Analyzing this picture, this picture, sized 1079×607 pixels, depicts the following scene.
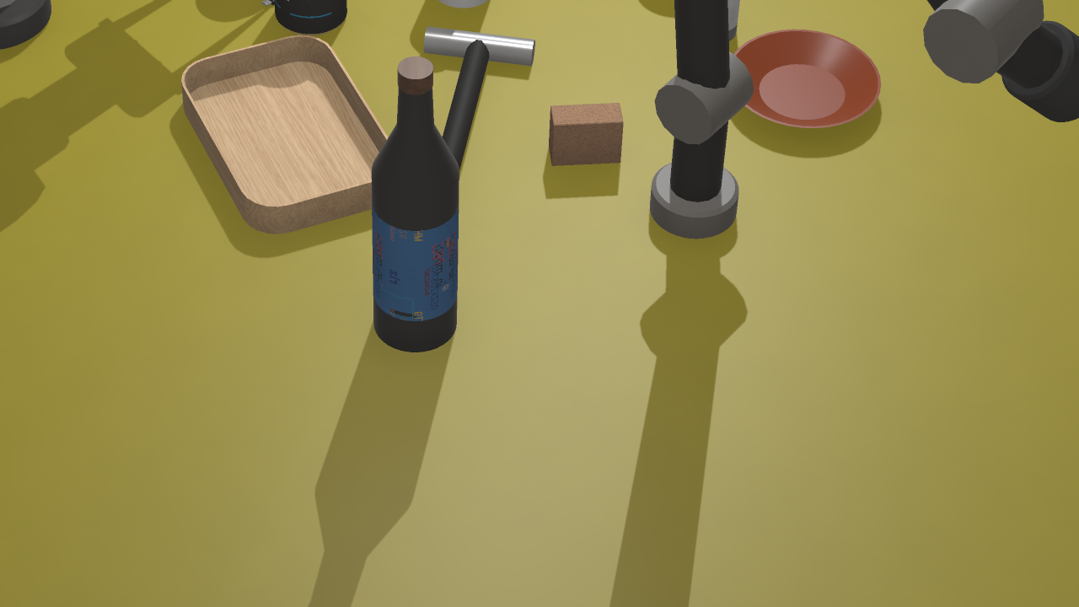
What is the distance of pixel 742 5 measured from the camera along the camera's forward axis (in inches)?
110.33

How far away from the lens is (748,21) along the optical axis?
2.784 metres

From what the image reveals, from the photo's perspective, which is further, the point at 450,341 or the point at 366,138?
the point at 366,138

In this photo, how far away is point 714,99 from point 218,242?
0.485 metres

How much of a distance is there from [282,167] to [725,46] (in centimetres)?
46.2

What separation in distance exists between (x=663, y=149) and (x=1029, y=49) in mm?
681

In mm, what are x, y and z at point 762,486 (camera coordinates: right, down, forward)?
(193, 159, 2325)

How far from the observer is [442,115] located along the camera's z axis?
104.79 inches

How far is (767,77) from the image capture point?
271.4 centimetres

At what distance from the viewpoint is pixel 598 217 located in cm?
256.2

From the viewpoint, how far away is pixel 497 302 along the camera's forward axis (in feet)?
8.123

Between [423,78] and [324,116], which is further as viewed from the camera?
[324,116]

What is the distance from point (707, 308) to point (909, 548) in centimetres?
32.5

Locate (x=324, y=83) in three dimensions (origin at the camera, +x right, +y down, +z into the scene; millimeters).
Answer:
(-215, -221, 2686)

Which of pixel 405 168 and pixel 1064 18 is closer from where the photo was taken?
pixel 405 168

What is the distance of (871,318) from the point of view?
2.477 m

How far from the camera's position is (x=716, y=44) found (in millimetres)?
2409
